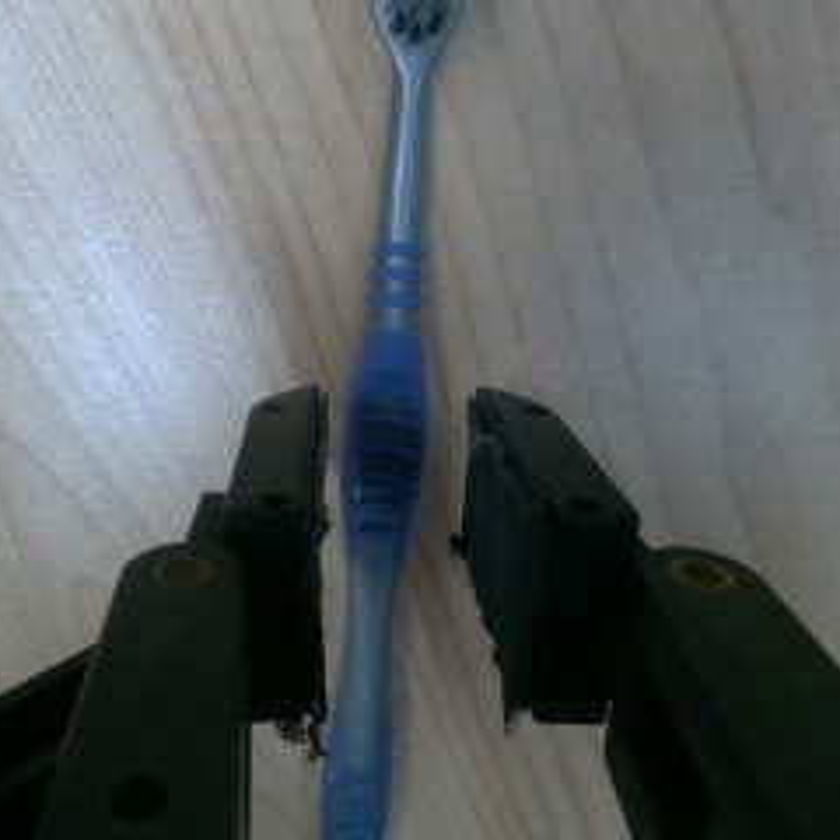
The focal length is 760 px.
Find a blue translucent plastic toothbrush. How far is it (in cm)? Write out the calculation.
Location: (390, 439)
Edge pixels: (343, 416), (423, 422)
Apparent size = sqrt((423 - 343)^2 + (422 - 416)^2) = 80 px
Real size: about 1.1 cm
Distance = focal length * real size / apparent size = 760 * 1.1 / 80 = 10.5 cm
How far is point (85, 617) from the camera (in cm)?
13.8
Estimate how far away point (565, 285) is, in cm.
11.9
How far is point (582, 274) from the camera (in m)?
0.118
